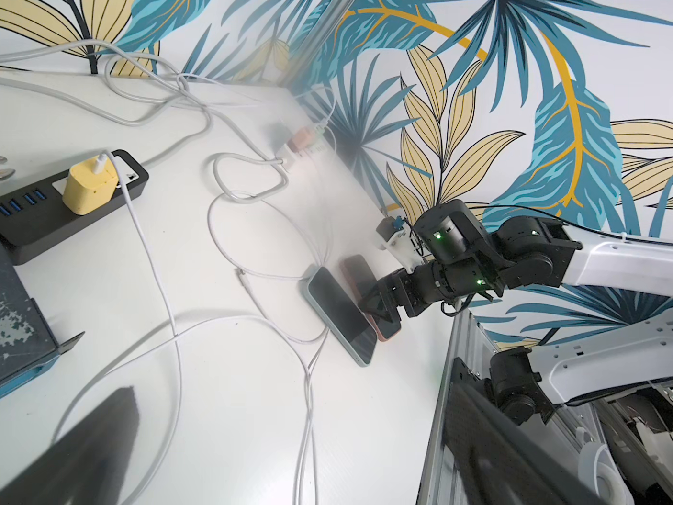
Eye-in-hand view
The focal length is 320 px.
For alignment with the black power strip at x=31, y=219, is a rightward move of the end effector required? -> No.
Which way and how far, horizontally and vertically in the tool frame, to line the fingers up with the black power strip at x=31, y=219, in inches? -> left by 9.1; down by 1.7
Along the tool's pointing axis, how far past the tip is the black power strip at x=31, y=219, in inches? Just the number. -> 7.6
